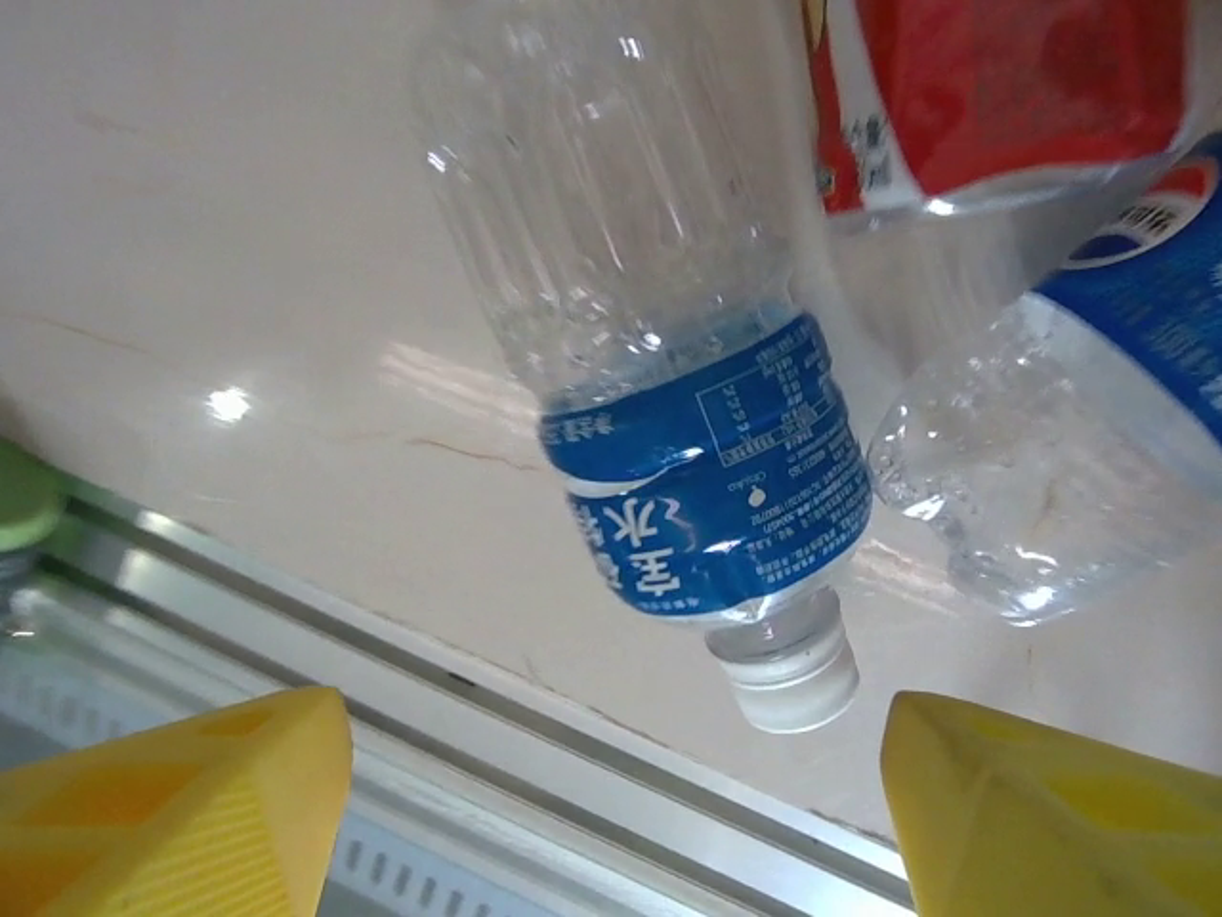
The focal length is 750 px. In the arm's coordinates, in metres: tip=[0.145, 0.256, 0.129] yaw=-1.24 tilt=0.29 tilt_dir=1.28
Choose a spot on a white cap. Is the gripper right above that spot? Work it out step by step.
White cap: at (791, 682)
Going straight down, the gripper lands at: (680, 557)
Gap right in the image ≈ 0.023 m
Gap up in the image ≈ -0.035 m
Image right, in the arm's axes = (cos(yaw), sin(yaw)) = (cos(-1.24), sin(-1.24)) = (0.325, -0.946)
Image up, in the arm's axes = (-sin(yaw), cos(yaw)) = (0.946, 0.325)
Move = gap right × image right + gap up × image up = 0.023 × (0.325, -0.946) + (-0.035) × (0.946, 0.325) = (-0.026, -0.033) m
Goal = tip + move = (0.145, 0.256) + (-0.026, -0.033) = (0.119, 0.223) m
Length of the move = √((-0.026)² + (-0.033)²) = 0.042 m
Lined up (within 0.02 m)? 0.042 ≥ 0.02, so no
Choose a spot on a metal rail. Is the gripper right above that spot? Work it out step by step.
Metal rail: at (573, 765)
Going straight down, the gripper lands at: (680, 557)
Gap right in the image ≈ -0.041 m
Gap up in the image ≈ -0.108 m
Image right, in the arm's axes = (cos(yaw), sin(yaw)) = (cos(-1.24), sin(-1.24)) = (0.325, -0.946)
Image up, in the arm's axes = (-sin(yaw), cos(yaw)) = (0.946, 0.325)
Move = gap right × image right + gap up × image up = -0.041 × (0.325, -0.946) + (-0.108) × (0.946, 0.325) = (-0.115, 0.004) m
Goal = tip + move = (0.145, 0.256) + (-0.115, 0.004) = (0.030, 0.260) m
Length of the move = √((-0.115)² + 0.004²) = 0.115 m
Lined up (within 0.02 m)? 0.115 ≥ 0.02, so no
